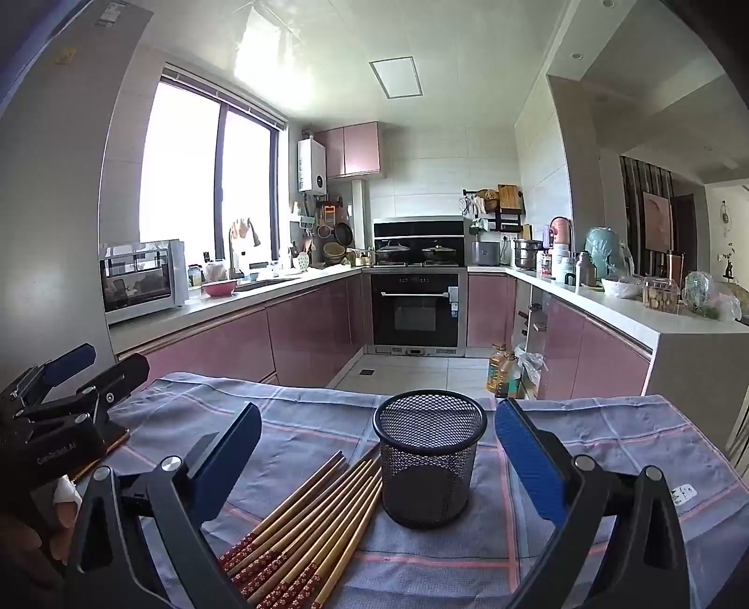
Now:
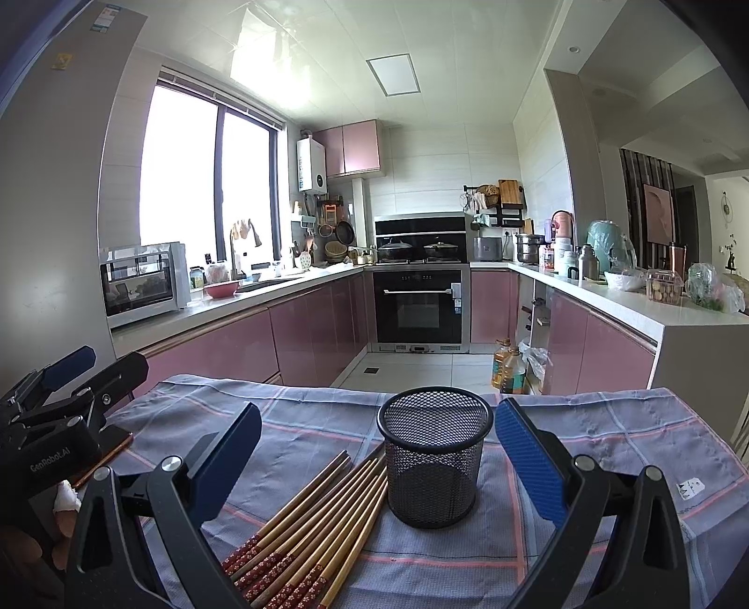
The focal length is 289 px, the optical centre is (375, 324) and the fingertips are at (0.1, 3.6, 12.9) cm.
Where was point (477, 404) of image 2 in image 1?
[472, 407]
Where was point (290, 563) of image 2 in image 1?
[285, 561]
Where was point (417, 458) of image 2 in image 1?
[411, 459]
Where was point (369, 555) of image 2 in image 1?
[363, 554]
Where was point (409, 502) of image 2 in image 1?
[403, 503]
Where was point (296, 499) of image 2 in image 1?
[291, 498]
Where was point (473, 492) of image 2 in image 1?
[466, 493]
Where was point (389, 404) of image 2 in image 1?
[385, 406]
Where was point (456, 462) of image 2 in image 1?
[450, 464]
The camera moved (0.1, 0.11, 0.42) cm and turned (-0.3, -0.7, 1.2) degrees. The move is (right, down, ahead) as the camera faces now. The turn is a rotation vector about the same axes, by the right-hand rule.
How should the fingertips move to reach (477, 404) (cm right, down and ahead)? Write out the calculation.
Same point in image 1: (472, 407)
Lens distortion: small
With the camera's turn undone = (472, 407) rotated by (0.3, 0.7, -1.2) degrees = (478, 404)
Parallax in x = 478 - 477 = 1 px, too small to triangulate
Estimated depth ≈ 22.5 cm
Right of the camera ≈ 8.6 cm
Down from the camera ≈ 6.7 cm
Offset = (right, down, depth) - fingertips = (8.6, 6.7, 22.5) - (0.1, 3.6, 12.9) = (8.5, 3.1, 9.6) cm
Between the fingers? no
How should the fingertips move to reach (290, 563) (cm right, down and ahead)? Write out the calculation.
Same point in image 1: (285, 561)
Lens distortion: too large to triangulate
Estimated depth ≈ 16.0 cm
Right of the camera ≈ -6.6 cm
Down from the camera ≈ 18.7 cm
Offset = (right, down, depth) - fingertips = (-6.6, 18.7, 16.0) - (0.1, 3.6, 12.9) = (-6.7, 15.1, 3.1) cm
Between the fingers? no
